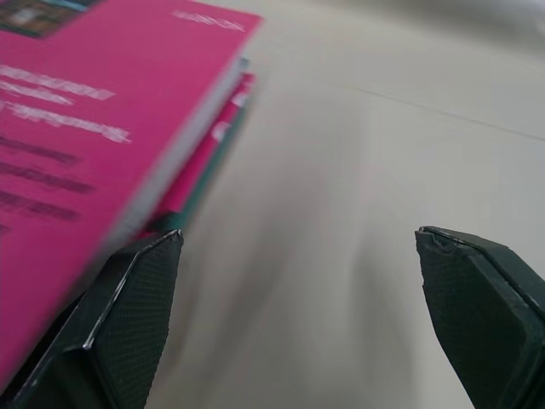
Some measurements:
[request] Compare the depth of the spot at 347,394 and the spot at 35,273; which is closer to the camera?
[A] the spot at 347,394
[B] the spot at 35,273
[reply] B
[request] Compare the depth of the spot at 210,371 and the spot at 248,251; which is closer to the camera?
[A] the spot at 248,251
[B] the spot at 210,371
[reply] B
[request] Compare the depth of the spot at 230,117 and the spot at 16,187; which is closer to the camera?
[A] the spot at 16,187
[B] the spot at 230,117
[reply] A
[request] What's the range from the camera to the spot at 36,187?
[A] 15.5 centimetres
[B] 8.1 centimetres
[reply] B
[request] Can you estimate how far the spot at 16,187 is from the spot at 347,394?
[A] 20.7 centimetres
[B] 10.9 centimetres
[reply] B
